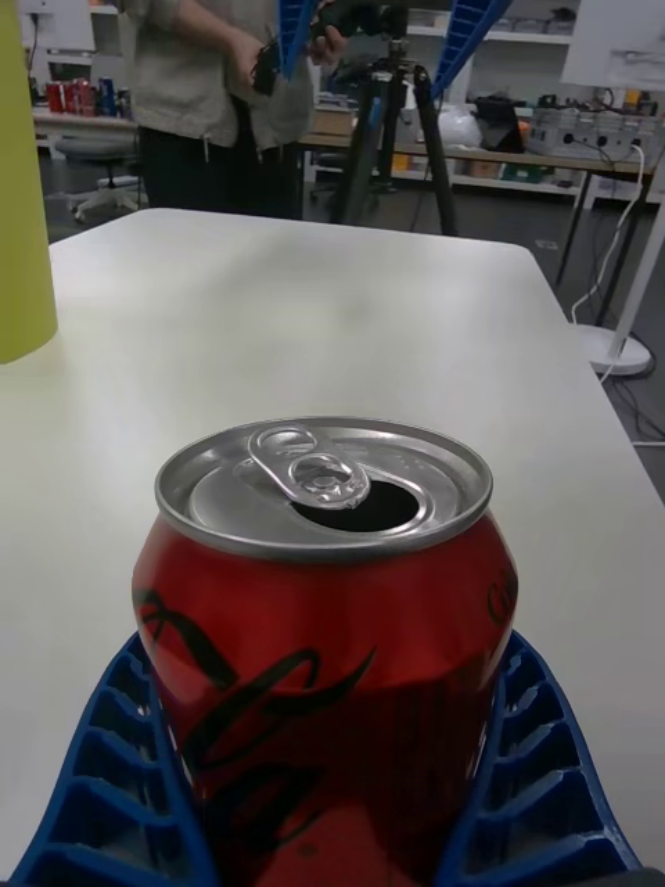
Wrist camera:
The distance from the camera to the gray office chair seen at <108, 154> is 133.2in.
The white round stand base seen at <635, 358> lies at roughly 92.9in from the camera.
